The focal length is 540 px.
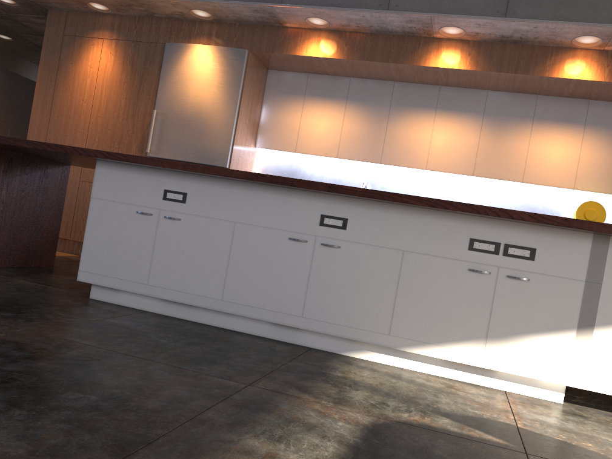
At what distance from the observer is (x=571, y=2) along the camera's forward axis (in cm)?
433

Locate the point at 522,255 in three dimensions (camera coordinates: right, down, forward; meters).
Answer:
(1.15, 0.14, 2.80)

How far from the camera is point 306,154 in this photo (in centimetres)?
601

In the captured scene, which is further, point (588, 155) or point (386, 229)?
point (588, 155)

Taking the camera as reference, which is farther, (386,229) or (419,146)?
(419,146)

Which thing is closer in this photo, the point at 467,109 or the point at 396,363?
the point at 396,363

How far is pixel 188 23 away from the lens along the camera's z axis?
5856mm

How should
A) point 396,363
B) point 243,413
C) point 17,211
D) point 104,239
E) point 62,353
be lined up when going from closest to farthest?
1. point 243,413
2. point 62,353
3. point 396,363
4. point 104,239
5. point 17,211

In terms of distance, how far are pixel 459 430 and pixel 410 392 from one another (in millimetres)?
457

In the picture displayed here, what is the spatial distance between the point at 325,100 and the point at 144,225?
123 inches

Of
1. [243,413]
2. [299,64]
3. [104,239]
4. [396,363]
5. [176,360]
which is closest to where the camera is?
[243,413]

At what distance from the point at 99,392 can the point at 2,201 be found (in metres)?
2.98

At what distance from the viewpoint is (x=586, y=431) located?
2313 mm

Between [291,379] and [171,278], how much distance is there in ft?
4.27

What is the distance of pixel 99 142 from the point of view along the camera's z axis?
6080mm

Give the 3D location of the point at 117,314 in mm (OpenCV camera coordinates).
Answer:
(-1116, 505, 3220)

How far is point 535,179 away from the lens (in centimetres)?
529

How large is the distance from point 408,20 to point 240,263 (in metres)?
2.94

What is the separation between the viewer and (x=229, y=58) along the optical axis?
5.63m

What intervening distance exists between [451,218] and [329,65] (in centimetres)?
322

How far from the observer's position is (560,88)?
504 centimetres

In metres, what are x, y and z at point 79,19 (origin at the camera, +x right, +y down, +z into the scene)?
(-2.56, -2.37, 6.25)

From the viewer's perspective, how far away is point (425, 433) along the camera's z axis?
1.96 m
